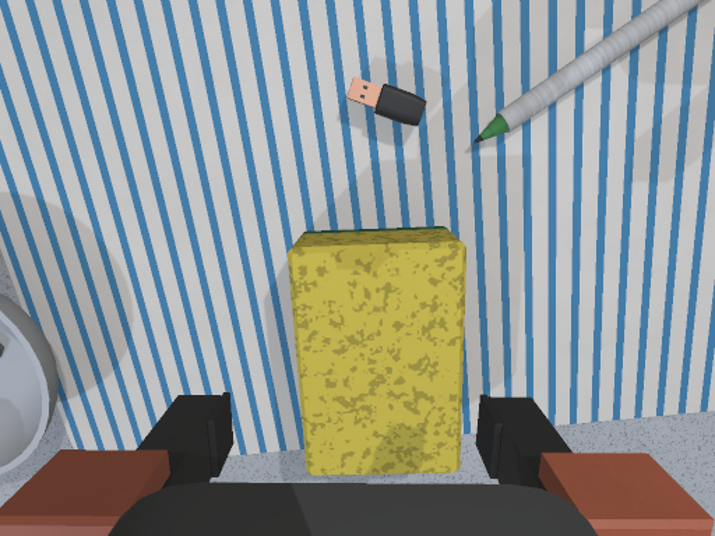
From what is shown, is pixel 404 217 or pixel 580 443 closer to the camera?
pixel 404 217

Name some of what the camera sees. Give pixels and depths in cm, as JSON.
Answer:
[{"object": "pen", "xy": [587, 66], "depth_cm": 15.8}, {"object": "sponge", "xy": [380, 349], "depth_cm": 16.2}, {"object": "plug", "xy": [388, 101], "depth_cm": 16.0}]

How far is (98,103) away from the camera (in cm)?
17.4

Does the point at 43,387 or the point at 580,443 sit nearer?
the point at 43,387

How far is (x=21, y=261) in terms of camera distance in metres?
0.193

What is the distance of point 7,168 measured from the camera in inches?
7.14

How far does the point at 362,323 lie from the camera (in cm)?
15.9

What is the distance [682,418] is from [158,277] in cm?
27.1

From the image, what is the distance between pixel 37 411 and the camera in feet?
0.659

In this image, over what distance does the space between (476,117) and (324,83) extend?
0.065 metres

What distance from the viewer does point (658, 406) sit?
8.17 inches

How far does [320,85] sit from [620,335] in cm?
18.0

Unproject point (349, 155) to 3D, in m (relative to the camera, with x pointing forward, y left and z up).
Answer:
(0.178, 0.003, 0.048)

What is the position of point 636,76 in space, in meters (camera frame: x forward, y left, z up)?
(0.167, -0.113, 0.078)

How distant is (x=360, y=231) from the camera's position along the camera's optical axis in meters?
0.181

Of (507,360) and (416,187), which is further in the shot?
(507,360)

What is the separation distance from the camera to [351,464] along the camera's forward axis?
0.177 metres

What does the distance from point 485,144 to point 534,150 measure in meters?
0.021
